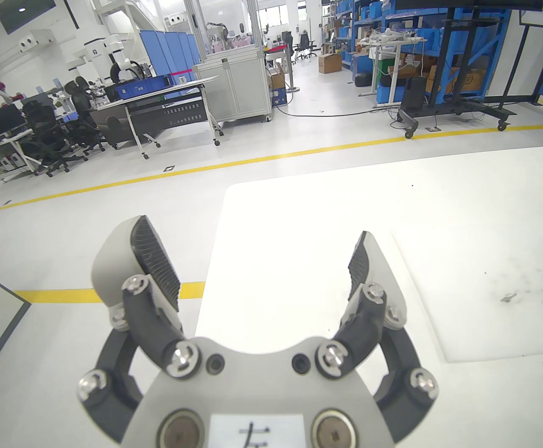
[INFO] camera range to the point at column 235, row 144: 2461 mm
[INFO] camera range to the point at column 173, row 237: 1464 mm
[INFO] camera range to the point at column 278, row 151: 2142 mm
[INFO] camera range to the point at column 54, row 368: 914 mm
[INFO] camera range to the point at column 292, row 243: 359 mm
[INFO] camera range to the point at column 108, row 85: 2720 mm
